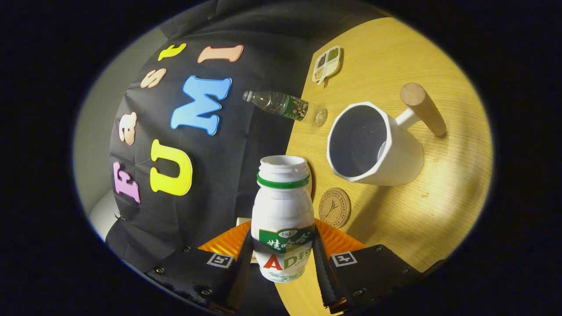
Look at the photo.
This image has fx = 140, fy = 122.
Q: Using depth, how far is the black cloth wall seen at (246,145) from the small pale tray seen at (326,65)? Use cm. Round it. Tell me briefly.
A: 53 cm or so.
Q: Report the depth value at the black cloth wall seen at (246,145). Use cm. Round it. Tell me briefly.
A: It's about 67 cm away.
Q: Looking at this photo, would you say the point at (352,124) is nearer to the camera than the point at (185,145)? True or false?
A: true
Q: If I'm looking through this camera, how far away is the point at (241,265)? Use cm. Round it. Tell me briefly.
A: Roughly 7 cm from the viewpoint.
Q: Tell me the distance between the camera and the point at (325,175). Use cm. Round it. Tell me briefly.
A: Somewhere near 33 cm.
Q: So how far away from us is the small pale tray seen at (326,65) in this picture? Use cm. Round it. Tell me briefly.
A: 35 cm, roughly.
Q: Quick check: how far is the point at (198,108) from the point at (325,175)? Use cm. Round it. Tell me briefly.
A: It's about 69 cm.
Q: The point at (170,163): how much farther than the point at (351,175)? Use cm. Round it. Tell me briefly.
A: Looks like 48 cm.
